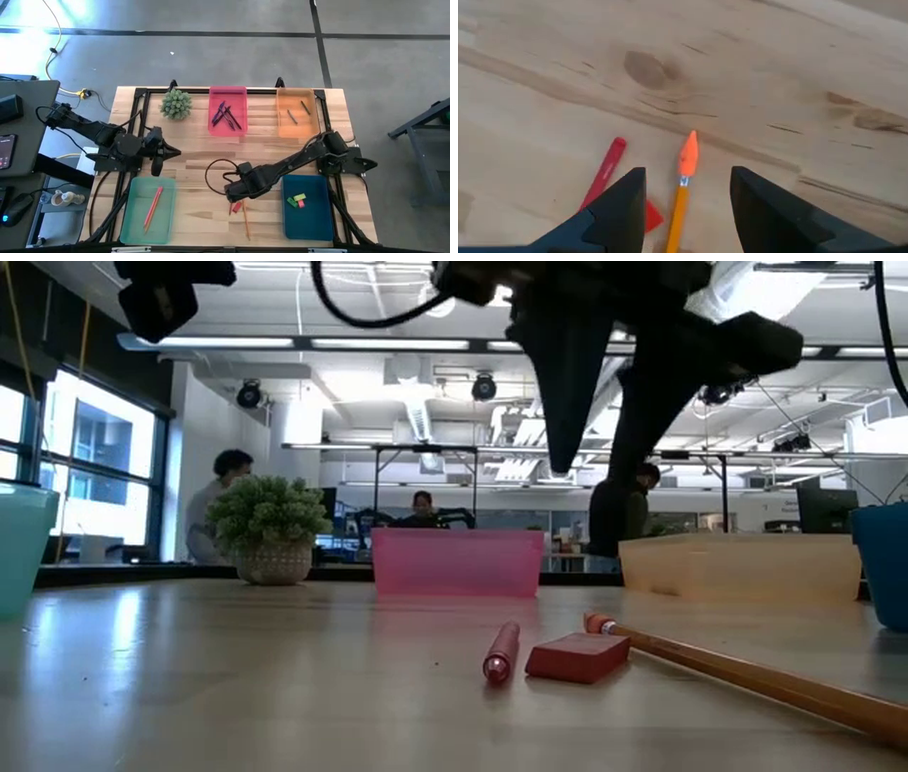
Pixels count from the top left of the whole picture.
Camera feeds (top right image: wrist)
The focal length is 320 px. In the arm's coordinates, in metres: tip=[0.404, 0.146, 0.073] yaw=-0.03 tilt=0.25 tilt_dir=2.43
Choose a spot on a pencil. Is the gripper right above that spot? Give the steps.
Pencil: pixel (676, 218)
Spot straight below the gripper: (706, 133)
Error right in the picture ≈ -0.015 m
Error up in the picture ≈ -0.052 m
Picture right, in the arm's axes = (cos(yaw), sin(yaw)) = (cos(-0.03), sin(-0.03)) = (1.000, -0.030)
Picture up, in the arm's axes = (-sin(yaw), cos(yaw)) = (0.030, 1.000)
Move = error right × picture right + error up × picture up = -0.015 × (1.000, -0.030) + (-0.052) × (0.030, 1.000) = (-0.017, -0.052) m
Target = tip + move = (0.404, 0.146) + (-0.017, -0.052) = (0.387, 0.094) m
Distance to move = √((-0.017)² + (-0.052)²) = 0.055 m
Lined up (within 0.02 m)? 0.055 ≥ 0.02, so no
